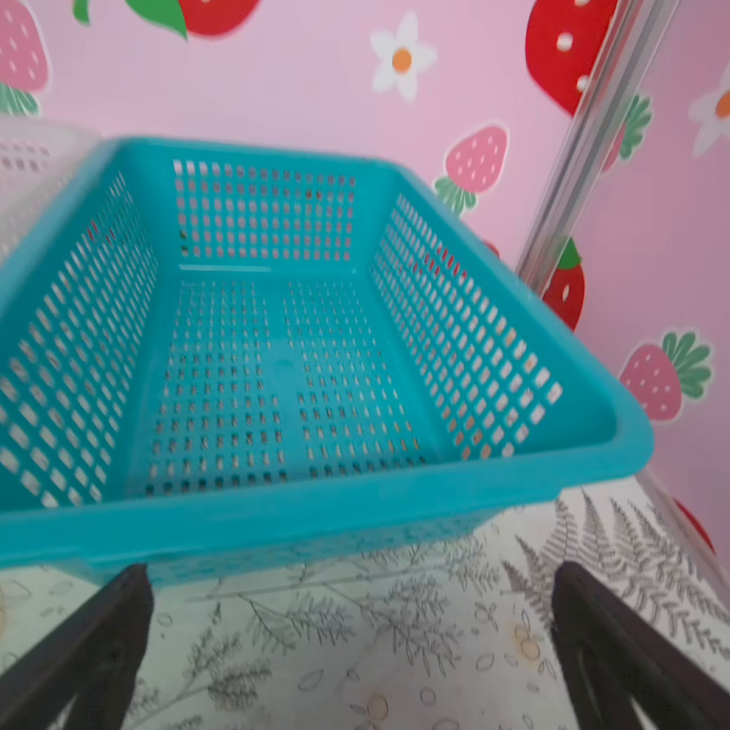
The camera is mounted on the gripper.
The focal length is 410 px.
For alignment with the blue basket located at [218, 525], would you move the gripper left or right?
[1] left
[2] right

1

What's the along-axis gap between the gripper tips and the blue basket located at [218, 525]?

1.6 centimetres

